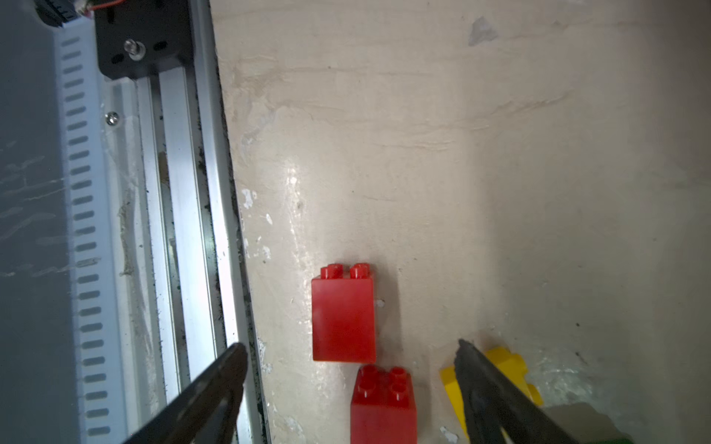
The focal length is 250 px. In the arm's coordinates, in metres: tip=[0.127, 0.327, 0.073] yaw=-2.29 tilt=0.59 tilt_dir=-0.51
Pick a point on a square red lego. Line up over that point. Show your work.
Square red lego: pixel (341, 295)
Where the gripper would land: (357, 331)
Offset right in the picture ≈ -0.007 m
Offset up in the picture ≈ 0.016 m
Picture right, in the arm's axes = (cos(yaw), sin(yaw)) = (cos(-2.29), sin(-2.29)) = (-0.659, -0.752)
Picture up, in the arm's axes = (-sin(yaw), cos(yaw)) = (0.752, -0.659)
Move = offset right · picture right + offset up · picture up = -0.007 · (-0.659, -0.752) + 0.016 · (0.752, -0.659) = (0.017, -0.005) m
Goal = tip + move = (0.127, 0.327) + (0.017, -0.005) = (0.144, 0.322) m
Length of the move = √(0.017² + (-0.005)²) = 0.018 m
Lined up before moving (within 0.02 m)? 0.018 < 0.02, so yes
